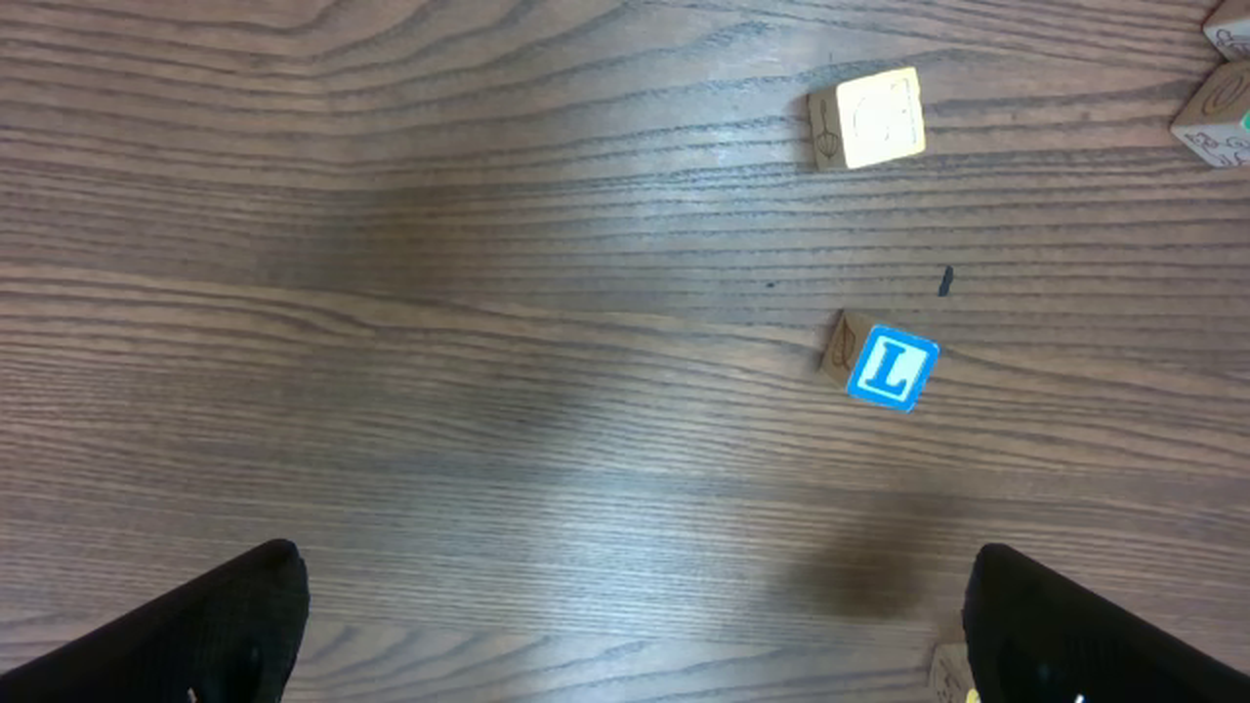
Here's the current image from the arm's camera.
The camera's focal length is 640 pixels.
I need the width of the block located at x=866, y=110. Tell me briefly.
I'd say 3.8 centimetres.

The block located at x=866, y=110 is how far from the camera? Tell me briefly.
Approximately 22.4 centimetres.

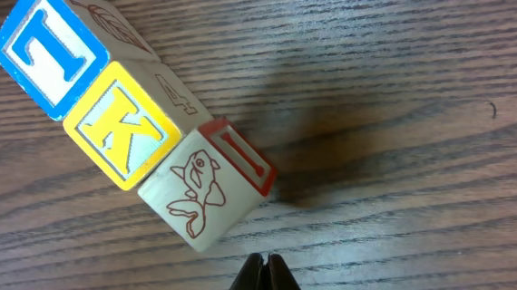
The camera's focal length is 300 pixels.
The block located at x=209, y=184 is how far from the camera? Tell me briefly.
Approximately 8.9 centimetres.

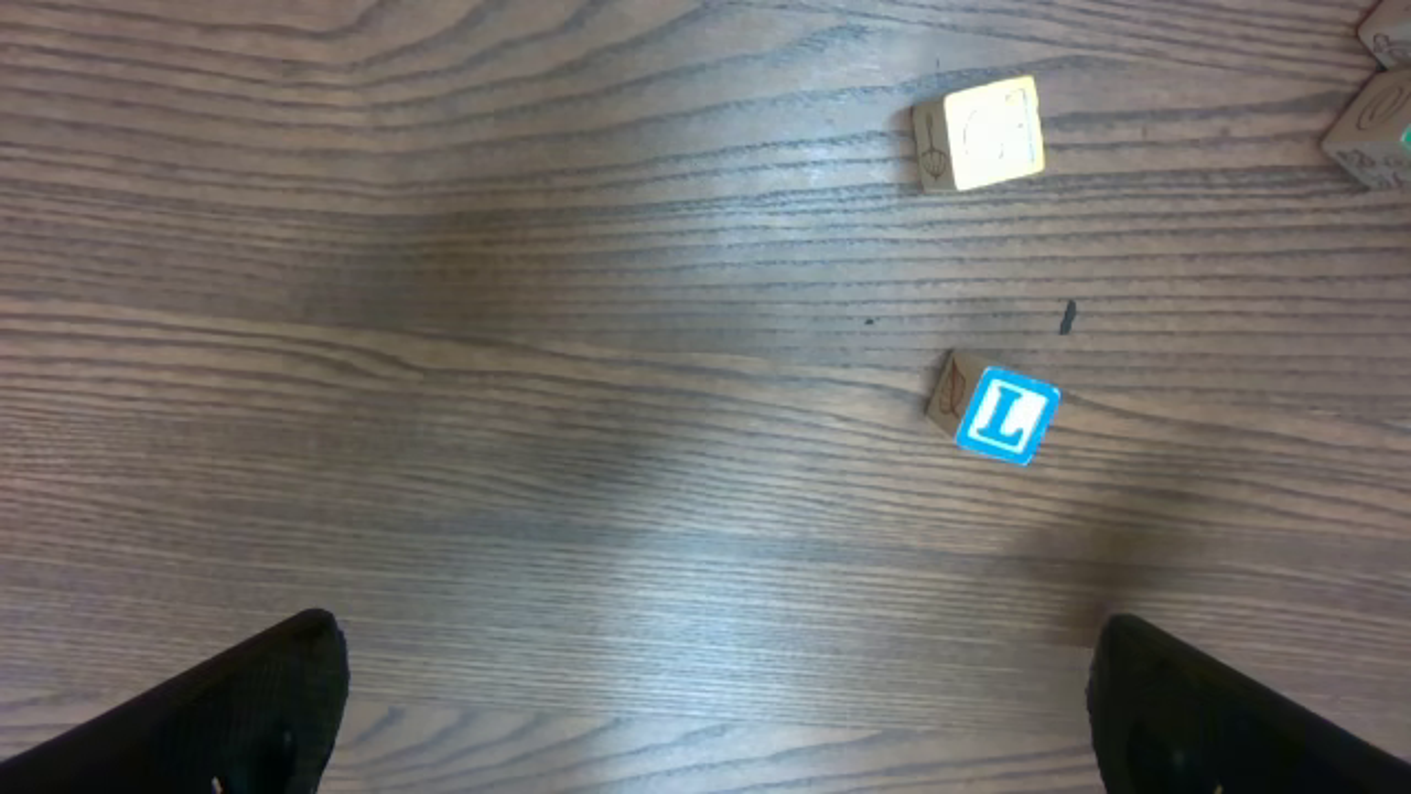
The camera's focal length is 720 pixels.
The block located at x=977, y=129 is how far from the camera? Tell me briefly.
Approximately 22.4 centimetres.

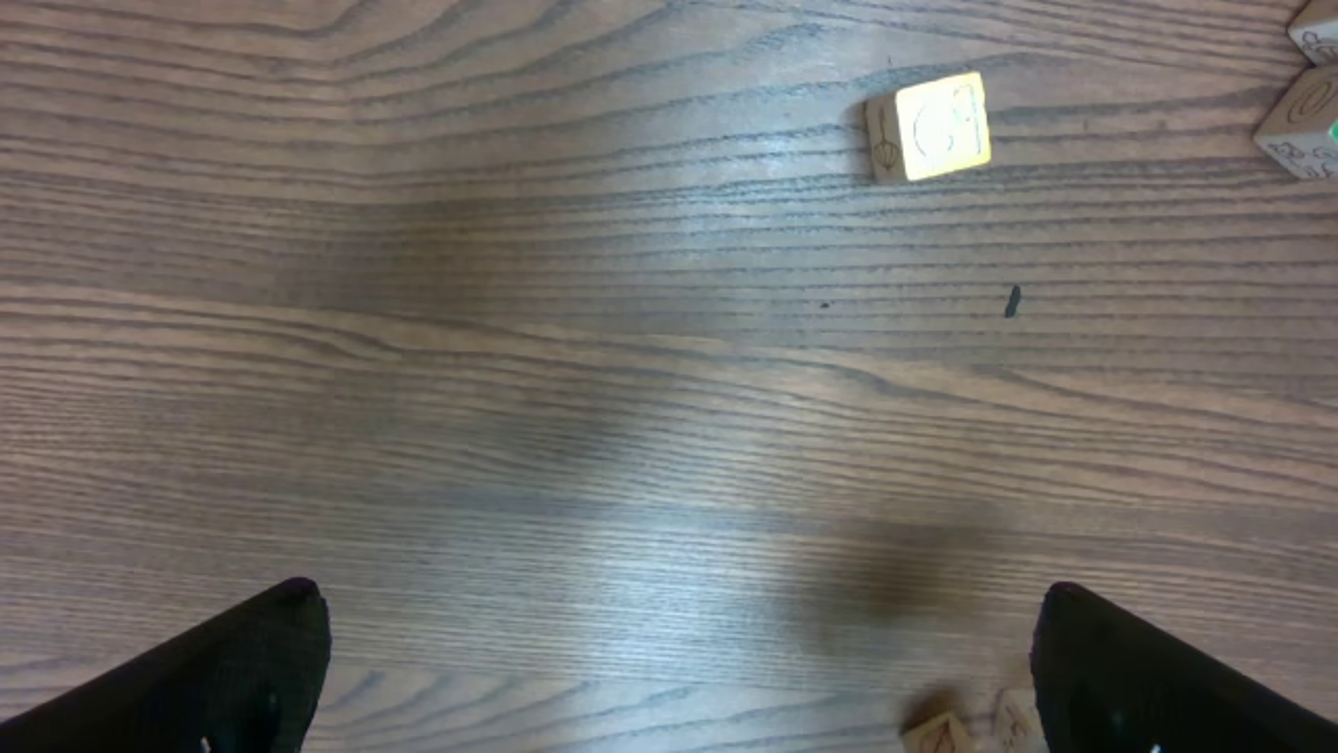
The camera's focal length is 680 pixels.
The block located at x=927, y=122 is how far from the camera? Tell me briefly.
Approximately 22.4 centimetres.

